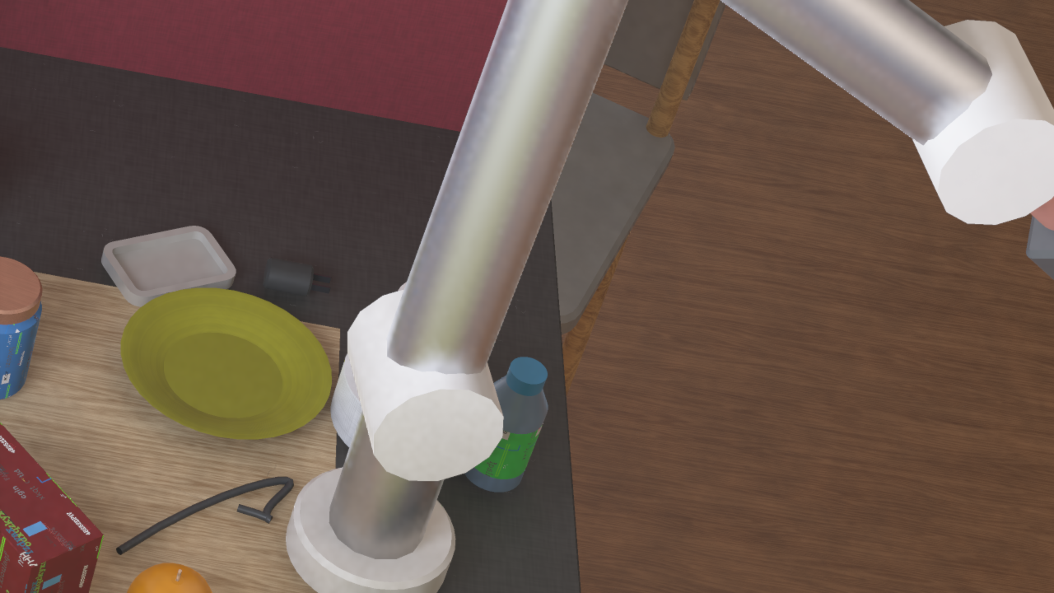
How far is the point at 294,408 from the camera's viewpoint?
2487mm

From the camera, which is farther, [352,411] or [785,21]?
[352,411]

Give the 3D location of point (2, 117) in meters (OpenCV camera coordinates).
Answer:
(-0.444, -0.151, 2.669)

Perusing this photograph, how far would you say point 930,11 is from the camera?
491.5 centimetres

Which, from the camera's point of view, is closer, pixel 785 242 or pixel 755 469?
pixel 755 469

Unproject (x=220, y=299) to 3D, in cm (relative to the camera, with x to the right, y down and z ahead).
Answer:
(-24.8, 0.2, 255.2)

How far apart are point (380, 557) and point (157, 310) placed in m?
0.31

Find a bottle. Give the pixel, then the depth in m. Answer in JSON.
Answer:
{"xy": [517, 426], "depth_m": 2.449}

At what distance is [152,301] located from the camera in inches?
99.37

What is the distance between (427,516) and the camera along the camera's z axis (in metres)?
2.36

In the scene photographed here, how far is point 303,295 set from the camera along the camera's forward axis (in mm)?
2599

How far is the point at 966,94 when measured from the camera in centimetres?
210.6

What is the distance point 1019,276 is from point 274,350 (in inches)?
84.14

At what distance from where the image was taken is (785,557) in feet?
12.87

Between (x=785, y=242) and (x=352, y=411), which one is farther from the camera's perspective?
(x=785, y=242)

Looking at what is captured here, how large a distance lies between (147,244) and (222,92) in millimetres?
233

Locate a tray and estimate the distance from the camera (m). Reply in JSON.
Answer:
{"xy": [167, 263], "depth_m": 2.585}

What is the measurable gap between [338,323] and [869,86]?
65.3 centimetres

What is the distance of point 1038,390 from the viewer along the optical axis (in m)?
4.30
